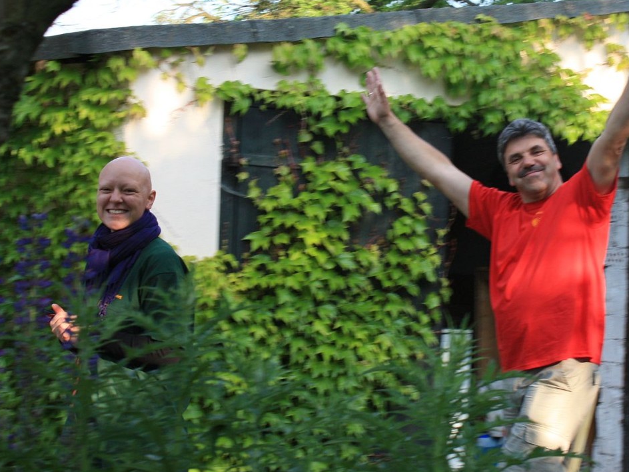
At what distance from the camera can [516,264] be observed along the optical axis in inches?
174

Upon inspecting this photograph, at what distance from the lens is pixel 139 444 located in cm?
223

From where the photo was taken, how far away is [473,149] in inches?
419

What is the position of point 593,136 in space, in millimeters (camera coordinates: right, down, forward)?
(1854, -664, 7687)

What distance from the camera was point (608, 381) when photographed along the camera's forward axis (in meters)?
8.03

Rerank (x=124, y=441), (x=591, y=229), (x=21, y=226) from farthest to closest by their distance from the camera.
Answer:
(x=21, y=226)
(x=591, y=229)
(x=124, y=441)

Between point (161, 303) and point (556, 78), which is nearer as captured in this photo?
point (161, 303)

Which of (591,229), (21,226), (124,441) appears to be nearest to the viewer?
(124,441)

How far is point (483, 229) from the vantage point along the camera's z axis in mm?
4699

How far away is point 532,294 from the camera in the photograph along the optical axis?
14.1 feet

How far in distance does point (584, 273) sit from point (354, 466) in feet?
7.33

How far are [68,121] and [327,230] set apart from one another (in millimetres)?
1652

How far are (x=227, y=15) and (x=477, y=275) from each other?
18.7 metres

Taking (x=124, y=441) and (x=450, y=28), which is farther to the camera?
(x=450, y=28)

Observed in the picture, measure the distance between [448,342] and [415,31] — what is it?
200 inches

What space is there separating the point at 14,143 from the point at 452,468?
543cm

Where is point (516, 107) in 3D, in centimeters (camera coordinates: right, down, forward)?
(130, -83, 750)

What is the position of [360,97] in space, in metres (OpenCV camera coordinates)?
(0.29, -0.86, 7.27)

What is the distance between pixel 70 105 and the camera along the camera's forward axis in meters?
7.02

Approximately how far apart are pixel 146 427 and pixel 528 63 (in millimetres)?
5934

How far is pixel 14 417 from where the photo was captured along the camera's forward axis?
101 inches

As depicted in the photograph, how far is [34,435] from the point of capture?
247 centimetres

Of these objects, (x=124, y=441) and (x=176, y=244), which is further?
(x=176, y=244)
